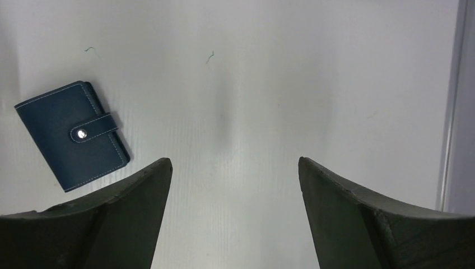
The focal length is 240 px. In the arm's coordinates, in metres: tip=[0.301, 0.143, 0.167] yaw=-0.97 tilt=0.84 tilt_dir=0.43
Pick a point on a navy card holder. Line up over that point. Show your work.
Navy card holder: at (70, 125)
Going straight down, the gripper lands at: (211, 141)
Offset right in the picture ≈ -0.153 m
Offset up in the picture ≈ 0.020 m
Picture right, in the arm's axes = (cos(yaw), sin(yaw)) = (cos(-0.97), sin(-0.97)) = (0.565, -0.825)
Picture up, in the arm's axes = (-sin(yaw), cos(yaw)) = (0.825, 0.565)
Move = offset right × picture right + offset up × picture up = -0.153 × (0.565, -0.825) + 0.020 × (0.825, 0.565) = (-0.070, 0.138) m
New position = tip + move = (0.301, 0.143) + (-0.070, 0.138) = (0.231, 0.281) m
Distance to move = √((-0.070)² + 0.138²) = 0.155 m
Already lined up (within 0.02 m)? 0.155 ≥ 0.02, so no
